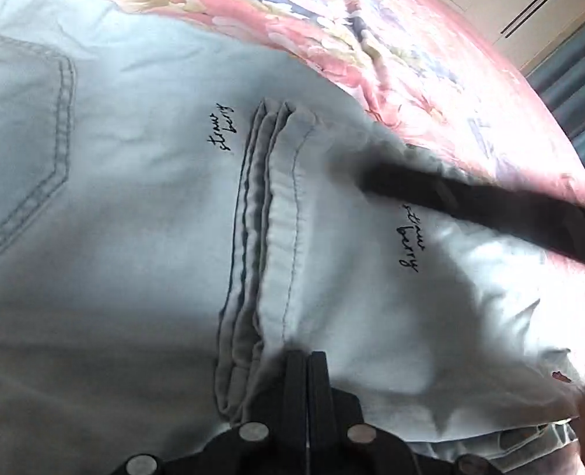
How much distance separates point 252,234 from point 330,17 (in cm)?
29.7

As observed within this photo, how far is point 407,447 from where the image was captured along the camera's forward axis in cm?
6.4

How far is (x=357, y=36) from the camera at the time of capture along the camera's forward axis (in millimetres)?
320

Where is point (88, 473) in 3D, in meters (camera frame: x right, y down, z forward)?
(-0.051, 0.055, 0.062)

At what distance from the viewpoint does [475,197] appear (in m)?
0.10

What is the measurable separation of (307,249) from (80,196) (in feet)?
0.27

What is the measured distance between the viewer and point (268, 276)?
0.387ft

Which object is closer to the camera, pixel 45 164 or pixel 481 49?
pixel 45 164

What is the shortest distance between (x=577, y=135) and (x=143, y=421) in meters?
2.74

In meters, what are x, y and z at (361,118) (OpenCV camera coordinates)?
(0.038, -0.068, 0.192)

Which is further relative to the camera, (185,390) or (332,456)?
(185,390)

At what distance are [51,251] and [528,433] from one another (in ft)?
0.68

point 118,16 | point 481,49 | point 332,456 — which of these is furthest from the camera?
point 481,49

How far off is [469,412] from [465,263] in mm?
83

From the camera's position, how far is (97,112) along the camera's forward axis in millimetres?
114

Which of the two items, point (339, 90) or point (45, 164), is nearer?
point (45, 164)

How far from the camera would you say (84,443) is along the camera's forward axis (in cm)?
6.6

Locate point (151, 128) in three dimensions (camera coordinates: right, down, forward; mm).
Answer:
(-55, -43, 127)

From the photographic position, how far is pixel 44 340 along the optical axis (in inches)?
2.94

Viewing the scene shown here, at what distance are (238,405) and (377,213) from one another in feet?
0.35

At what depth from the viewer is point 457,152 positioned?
0.28 metres

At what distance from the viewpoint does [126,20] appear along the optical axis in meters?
0.12

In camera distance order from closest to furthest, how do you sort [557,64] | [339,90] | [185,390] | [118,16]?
[185,390] < [118,16] < [339,90] < [557,64]
